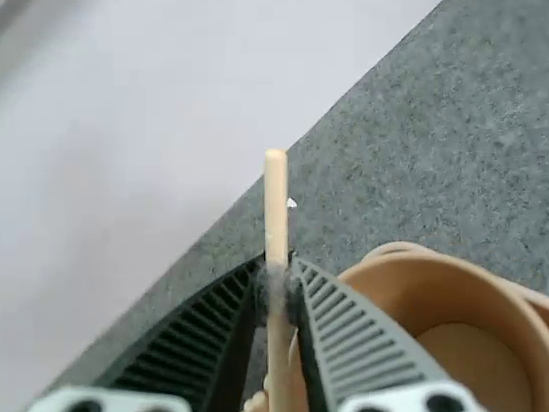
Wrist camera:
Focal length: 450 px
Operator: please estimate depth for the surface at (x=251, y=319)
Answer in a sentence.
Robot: The distance between the camera and the surface at (x=251, y=319) comes out to 0.118 m.
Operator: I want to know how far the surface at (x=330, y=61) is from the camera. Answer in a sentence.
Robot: The distance from the camera to the surface at (x=330, y=61) is 0.383 m.
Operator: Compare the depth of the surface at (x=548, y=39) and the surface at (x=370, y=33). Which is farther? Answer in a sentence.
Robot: Out of the surface at (x=548, y=39) and the surface at (x=370, y=33), the one further from the camera is the surface at (x=370, y=33).
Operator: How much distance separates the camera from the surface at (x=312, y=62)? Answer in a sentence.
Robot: The surface at (x=312, y=62) lies at roughly 0.374 m from the camera.
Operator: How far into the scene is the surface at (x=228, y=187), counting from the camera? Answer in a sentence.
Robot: Looking through the camera, the surface at (x=228, y=187) is about 0.408 m away.
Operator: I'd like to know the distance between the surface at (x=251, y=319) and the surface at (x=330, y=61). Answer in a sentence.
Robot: As the crow flies, the surface at (x=251, y=319) to the surface at (x=330, y=61) is 0.311 m.
